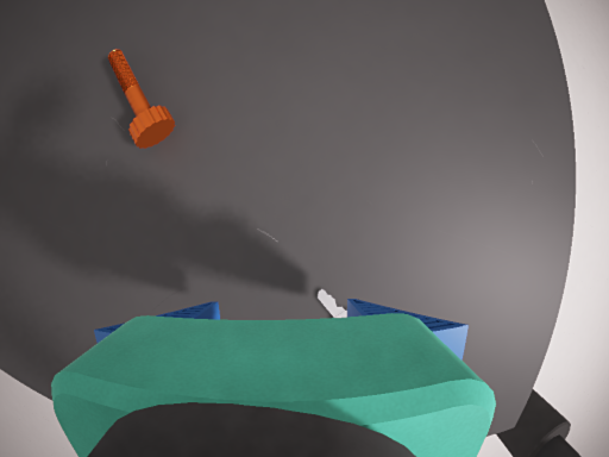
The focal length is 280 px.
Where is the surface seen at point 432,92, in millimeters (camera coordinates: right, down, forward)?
(88, -93, 164)

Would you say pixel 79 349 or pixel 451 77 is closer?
pixel 451 77

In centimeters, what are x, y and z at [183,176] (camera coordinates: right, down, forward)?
(-7.9, -3.4, 17.0)

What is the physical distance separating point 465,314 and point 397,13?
0.754 feet

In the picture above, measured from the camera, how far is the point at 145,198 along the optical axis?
171 mm

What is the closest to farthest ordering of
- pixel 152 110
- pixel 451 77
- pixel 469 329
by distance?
pixel 152 110
pixel 451 77
pixel 469 329

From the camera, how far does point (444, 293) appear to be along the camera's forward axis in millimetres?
180

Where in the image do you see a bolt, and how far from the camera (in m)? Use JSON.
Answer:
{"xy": [148, 121], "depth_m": 0.139}

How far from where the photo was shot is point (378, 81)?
16.4 cm

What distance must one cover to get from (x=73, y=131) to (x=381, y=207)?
9.62 inches

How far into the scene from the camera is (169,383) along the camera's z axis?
42mm

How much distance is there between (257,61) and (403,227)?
0.146m

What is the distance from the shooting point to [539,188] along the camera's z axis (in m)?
0.171

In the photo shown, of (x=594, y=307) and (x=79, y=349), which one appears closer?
(x=79, y=349)

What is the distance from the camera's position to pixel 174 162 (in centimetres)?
16.9

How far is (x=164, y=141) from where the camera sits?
0.548 feet

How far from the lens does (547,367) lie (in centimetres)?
90.3

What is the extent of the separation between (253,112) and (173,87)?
0.063m
